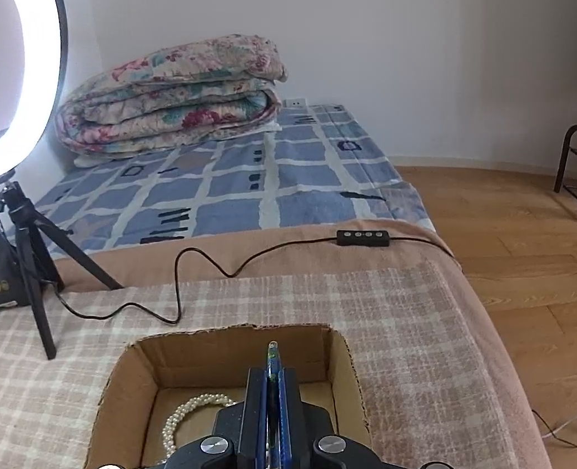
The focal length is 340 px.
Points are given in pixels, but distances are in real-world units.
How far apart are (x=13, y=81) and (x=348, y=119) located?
1.034 meters

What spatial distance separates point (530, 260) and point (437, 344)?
87.9 cm

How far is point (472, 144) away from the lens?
4.816 feet

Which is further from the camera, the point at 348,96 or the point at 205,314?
the point at 348,96

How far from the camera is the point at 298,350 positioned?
249mm

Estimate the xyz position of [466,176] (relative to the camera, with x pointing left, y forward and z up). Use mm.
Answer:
(-822, 1435, 294)

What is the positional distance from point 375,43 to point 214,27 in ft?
2.155

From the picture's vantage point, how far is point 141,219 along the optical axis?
0.607 m

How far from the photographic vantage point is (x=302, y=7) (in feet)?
3.871

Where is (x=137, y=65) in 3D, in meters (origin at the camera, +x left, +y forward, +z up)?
(0.437, 0.870, 0.525)

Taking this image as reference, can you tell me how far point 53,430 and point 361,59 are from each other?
1515mm

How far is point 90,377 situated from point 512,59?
185.7cm

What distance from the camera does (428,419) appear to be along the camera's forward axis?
0.219 meters

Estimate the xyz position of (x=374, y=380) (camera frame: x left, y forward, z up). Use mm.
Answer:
(-74, 261, -119)

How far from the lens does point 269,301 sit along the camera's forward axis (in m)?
0.357

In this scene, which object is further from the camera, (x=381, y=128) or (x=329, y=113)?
(x=381, y=128)

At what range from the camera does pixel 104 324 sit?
347 mm

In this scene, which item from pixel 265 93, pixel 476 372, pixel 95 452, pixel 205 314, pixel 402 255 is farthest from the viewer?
pixel 265 93

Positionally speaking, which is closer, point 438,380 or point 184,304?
point 438,380

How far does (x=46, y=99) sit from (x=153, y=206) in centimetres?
44.5

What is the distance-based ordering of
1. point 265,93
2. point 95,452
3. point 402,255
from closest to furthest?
point 95,452, point 402,255, point 265,93

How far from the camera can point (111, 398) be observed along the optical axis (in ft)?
0.655

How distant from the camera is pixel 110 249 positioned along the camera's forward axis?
1.737ft
